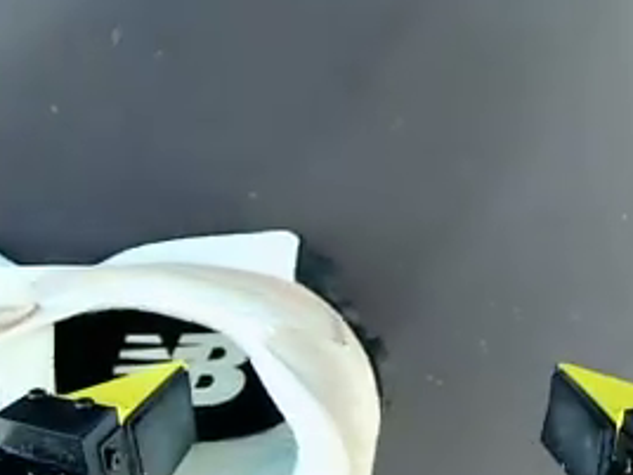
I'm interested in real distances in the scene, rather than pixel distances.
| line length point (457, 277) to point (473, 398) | 63 millimetres. |
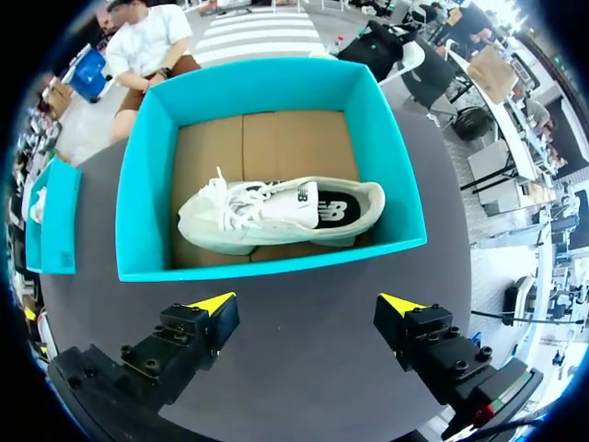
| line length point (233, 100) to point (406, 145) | 385 millimetres. |
